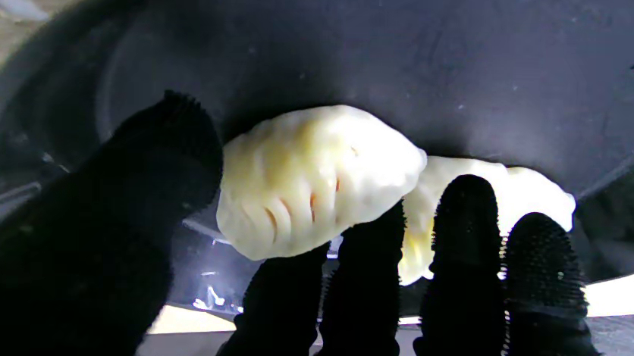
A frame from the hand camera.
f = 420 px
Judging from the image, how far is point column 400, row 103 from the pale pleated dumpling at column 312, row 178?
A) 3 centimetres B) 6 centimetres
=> A) 3 centimetres
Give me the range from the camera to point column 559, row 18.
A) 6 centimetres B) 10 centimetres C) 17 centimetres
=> B) 10 centimetres
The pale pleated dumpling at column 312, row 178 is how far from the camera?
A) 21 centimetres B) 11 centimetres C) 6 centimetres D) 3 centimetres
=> B) 11 centimetres
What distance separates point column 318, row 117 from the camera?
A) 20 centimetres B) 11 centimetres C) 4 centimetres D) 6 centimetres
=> B) 11 centimetres
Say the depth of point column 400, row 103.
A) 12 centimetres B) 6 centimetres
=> A) 12 centimetres
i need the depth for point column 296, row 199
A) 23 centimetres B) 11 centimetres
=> B) 11 centimetres
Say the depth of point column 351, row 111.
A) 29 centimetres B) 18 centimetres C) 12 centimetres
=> C) 12 centimetres
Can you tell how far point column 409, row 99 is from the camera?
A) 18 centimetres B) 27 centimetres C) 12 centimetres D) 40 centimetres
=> C) 12 centimetres
